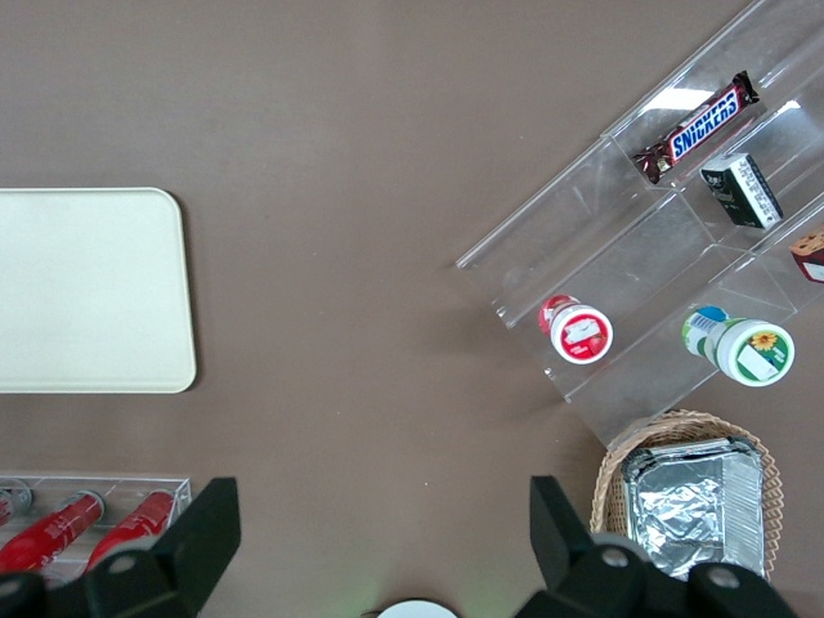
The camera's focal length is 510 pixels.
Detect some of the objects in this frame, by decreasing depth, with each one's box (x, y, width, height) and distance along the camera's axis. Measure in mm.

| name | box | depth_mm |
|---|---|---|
| wicker basket | [590, 409, 193, 169] | 610 |
| clear plastic organizer | [457, 0, 367, 444] | 591 |
| red white container | [538, 295, 76, 69] | 428 |

